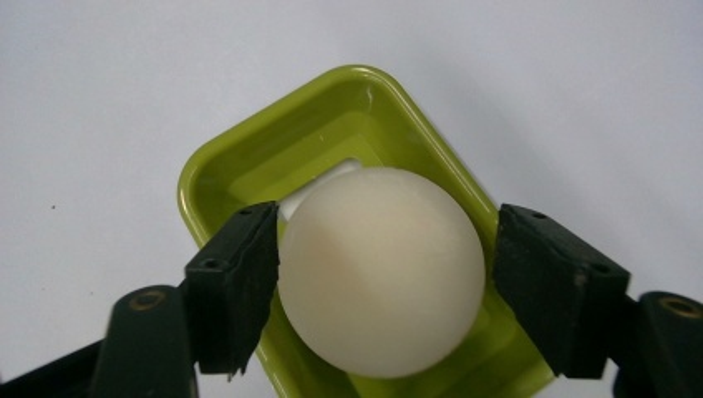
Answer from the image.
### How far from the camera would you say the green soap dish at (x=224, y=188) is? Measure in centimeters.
Depth: 14.3 centimeters.

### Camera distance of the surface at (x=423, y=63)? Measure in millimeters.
176 millimeters.

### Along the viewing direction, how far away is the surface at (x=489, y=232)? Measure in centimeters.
Its depth is about 11.7 centimeters.

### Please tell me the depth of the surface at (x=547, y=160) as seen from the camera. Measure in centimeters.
It's about 16.1 centimeters away.

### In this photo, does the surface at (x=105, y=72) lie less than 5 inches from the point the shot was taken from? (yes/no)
no

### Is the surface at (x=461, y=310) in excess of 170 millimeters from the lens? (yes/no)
no

